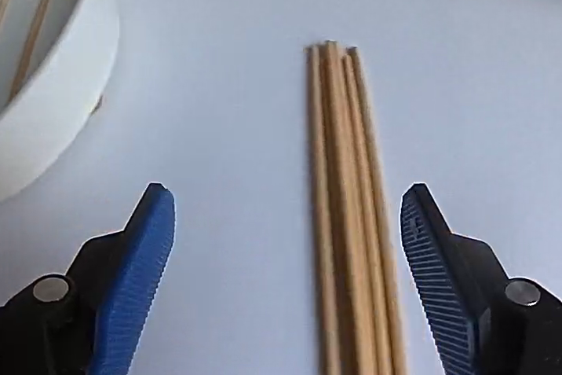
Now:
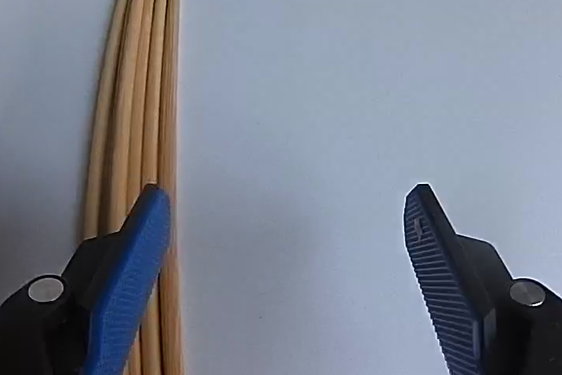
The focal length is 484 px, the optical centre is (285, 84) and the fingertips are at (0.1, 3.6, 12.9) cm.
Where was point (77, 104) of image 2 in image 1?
[293, 187]
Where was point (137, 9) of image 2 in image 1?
[336, 105]
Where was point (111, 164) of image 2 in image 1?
[344, 239]
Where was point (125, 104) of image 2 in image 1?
[346, 190]
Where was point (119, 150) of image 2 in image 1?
[348, 228]
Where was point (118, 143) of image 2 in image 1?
[346, 222]
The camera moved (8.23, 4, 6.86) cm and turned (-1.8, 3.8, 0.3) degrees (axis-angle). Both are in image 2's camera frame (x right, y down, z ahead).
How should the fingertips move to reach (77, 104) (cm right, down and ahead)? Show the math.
In image 1: (293, 187)
Lens distortion: too large to triangulate
Depth ~ 20.8 cm
Right of the camera ~ -9.6 cm
Down from the camera ~ 0.9 cm
From the fingertips = (right, down, depth) - fingertips = (-9.6, 0.9, 20.8) - (0.1, 3.6, 12.9) = (-9.7, -2.7, 7.9) cm
If I closed now, would that point be between the fingertips? no
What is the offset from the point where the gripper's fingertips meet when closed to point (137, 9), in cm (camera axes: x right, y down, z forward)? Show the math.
In image 1: (336, 105)
Lens distortion: small
Without the rotation = (336, 105) rotated by (1.8, -3.8, -0.3) degrees = (304, 90)
Shift in x = 304 - 137 = 167 px
Pixels from centre = 304 - 285 = 19 px
Depth = (focal length * move right - pixels from centre * move ahead) / shift = (484 * 8.23 - 19 * 6.86) / 167 = (3983.32 - 130.34) / 167 = 3852.98 / 167 = 23.1 cm
Right of the camera ~ -7.4 cm
Down from the camera ~ -3.8 cm
From the fingertips = (right, down, depth) - fingertips = (-7.4, -3.8, 23.1) - (0.1, 3.6, 12.9) = (-7.5, -7.4, 10.2) cm
If I closed now, would that point be between the fingertips? no
